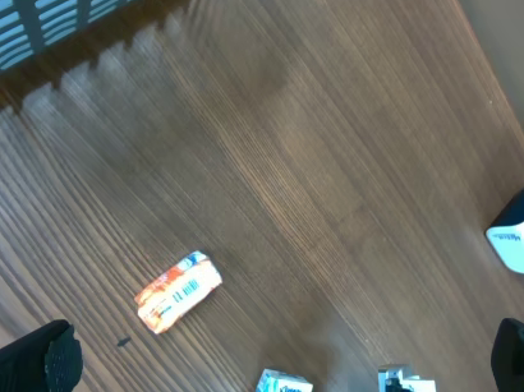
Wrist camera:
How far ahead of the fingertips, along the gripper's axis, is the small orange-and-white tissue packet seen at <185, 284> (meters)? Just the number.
0.215
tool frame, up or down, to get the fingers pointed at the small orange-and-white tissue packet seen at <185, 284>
down
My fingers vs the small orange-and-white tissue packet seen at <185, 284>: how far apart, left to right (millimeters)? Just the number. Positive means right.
-86
